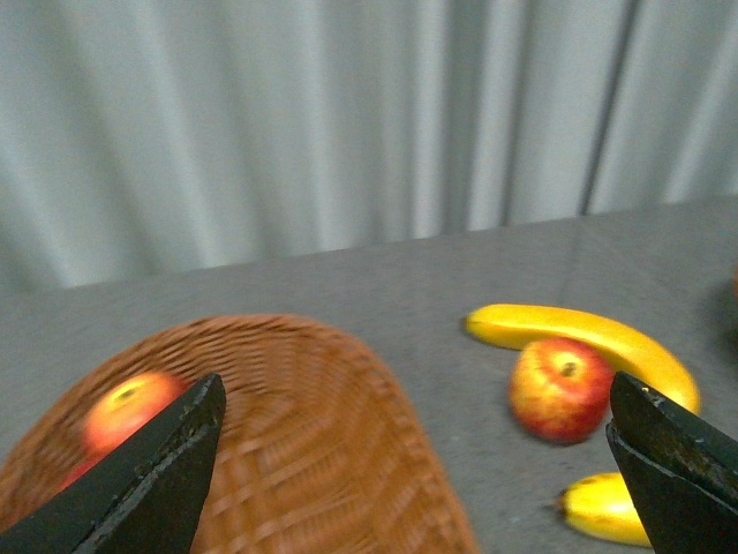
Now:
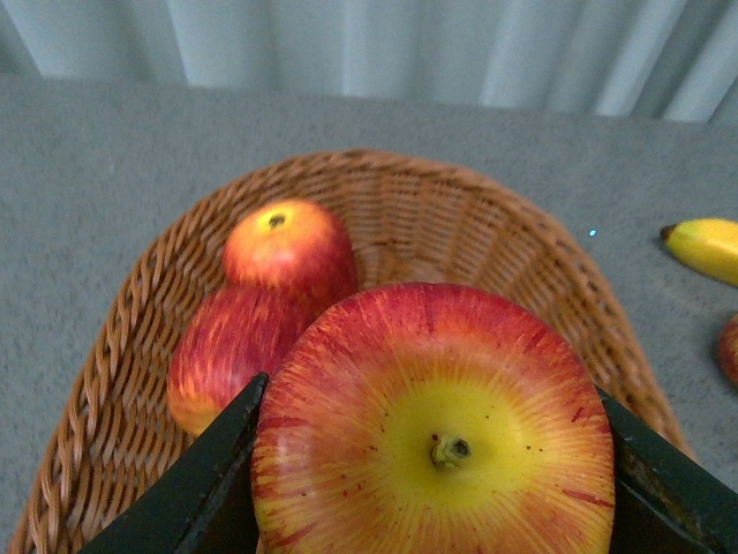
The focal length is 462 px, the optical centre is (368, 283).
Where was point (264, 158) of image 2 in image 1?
[137, 336]
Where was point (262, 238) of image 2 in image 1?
[116, 412]
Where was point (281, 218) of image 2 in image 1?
[131, 391]
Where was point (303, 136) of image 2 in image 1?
[172, 309]
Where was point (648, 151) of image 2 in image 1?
[454, 259]
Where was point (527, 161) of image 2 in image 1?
[360, 288]
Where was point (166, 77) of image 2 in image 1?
[45, 281]
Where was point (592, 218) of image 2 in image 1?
[414, 323]
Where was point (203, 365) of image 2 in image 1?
hidden
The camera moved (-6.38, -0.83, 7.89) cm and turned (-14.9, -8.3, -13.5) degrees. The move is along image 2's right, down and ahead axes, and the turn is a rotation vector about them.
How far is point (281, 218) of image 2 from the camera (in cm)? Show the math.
Match in image 1: (131, 391)
Lens distortion: small
Corrected for the turn = (131, 391) rotated by (14.9, 8.3, 13.5) degrees = (209, 221)
Shift in x = 209 - 281 = -72 px
Pixels from centre = 209 - 368 = -159 px
Depth = (focal length * move right - pixels from centre * move ahead) / shift = (462 * (-6.38) - (-159) * 7.89) / (-72) = (-2947.56 - (-1254.51)) / (-72) = -1693.05 / (-72) = 23.5 cm
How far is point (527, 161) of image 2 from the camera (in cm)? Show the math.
Match in image 1: (360, 288)
Lens distortion: small
Corrected for the turn = (360, 288) rotated by (14.9, 8.3, 13.5) degrees = (441, 172)
Shift in x = 441 - 527 = -86 px
Pixels from centre = 441 - 368 = 73 px
Depth = (focal length * move right - pixels from centre * move ahead) / shift = (462 * (-6.38) - 73 * 7.89) / (-86) = (-2947.56 - 575.97) / (-86) = -3523.53 / (-86) = 41.0 cm
